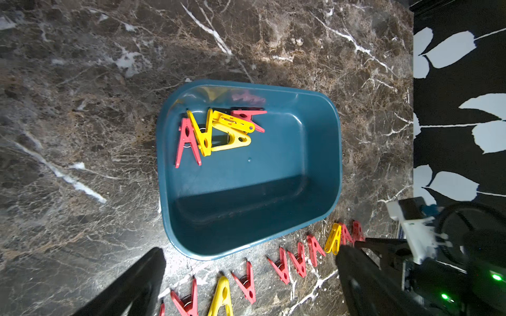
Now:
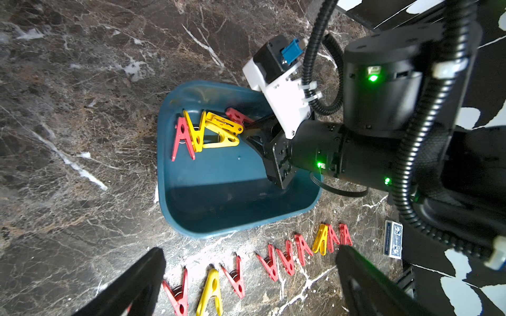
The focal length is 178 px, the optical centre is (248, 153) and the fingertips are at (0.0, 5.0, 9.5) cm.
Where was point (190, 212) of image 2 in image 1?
[199, 222]
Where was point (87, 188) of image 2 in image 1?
[83, 202]
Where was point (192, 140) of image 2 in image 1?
[199, 143]
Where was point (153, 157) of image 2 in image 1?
[154, 163]
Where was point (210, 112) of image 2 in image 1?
[216, 111]
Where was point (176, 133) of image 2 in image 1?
[180, 137]
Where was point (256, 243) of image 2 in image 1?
[266, 247]
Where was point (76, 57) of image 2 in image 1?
[58, 50]
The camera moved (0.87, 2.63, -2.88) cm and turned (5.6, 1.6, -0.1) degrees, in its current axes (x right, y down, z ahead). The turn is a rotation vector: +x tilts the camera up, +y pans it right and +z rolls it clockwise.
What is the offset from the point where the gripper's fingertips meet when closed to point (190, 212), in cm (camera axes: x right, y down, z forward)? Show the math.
Match in image 1: (199, 222)
Lens distortion: small
Without the rotation = (199, 222) rotated by (-5.6, -1.6, 0.1) degrees = (191, 243)
Disparity in y = 243 − 212 = 31 px
Pixels from centre = 243 − 153 = 90 px
Depth = (focal length × move down − pixels from centre × move ahead) ÷ disparity = (178 × 2.63 − 90 × (-2.88)) ÷ 31 = (468.14 − (-259.2)) ÷ 31 = 727.34 ÷ 31 = 23.5 cm
Right of the camera ≈ -7.7 cm
Down from the camera ≈ 7.3 cm
Offset = (right, down, depth) − fingertips = (-7.7, 7.3, 23.5) − (0.0, 5.0, 9.5) = (-7.7, 2.3, 14.0) cm
Would closing now pinch that exact spot? no
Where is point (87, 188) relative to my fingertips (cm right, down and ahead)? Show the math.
Match in image 1: (83, 202)
Lens distortion: small
Without the rotation = (83, 202) rotated by (-5.6, -1.6, 0.1) degrees = (68, 223)
Disparity in y = 223 − 188 = 35 px
Pixels from centre = 223 − 153 = 70 px
Depth = (focal length × move down − pixels from centre × move ahead) ÷ disparity = (178 × 2.63 − 70 × (-2.88)) ÷ 35 = (468.14 − (-201.6)) ÷ 35 = 669.74 ÷ 35 = 19.1 cm
Right of the camera ≈ -17.4 cm
Down from the camera ≈ 3.5 cm
Offset = (right, down, depth) − fingertips = (-17.4, 3.5, 19.1) − (0.0, 5.0, 9.5) = (-17.4, -1.5, 9.6) cm
Would closing now pinch that exact spot? no
